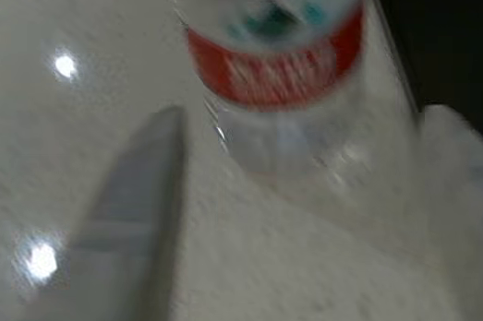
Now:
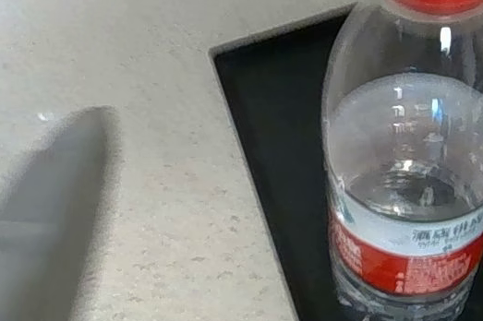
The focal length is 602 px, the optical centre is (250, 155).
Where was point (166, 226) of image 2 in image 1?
hidden
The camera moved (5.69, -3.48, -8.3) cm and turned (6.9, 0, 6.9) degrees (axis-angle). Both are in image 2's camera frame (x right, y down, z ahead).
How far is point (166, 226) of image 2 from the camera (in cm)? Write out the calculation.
Same point in image 1: hidden, so can't triangulate
Depth by eye ≈ 39.0 cm
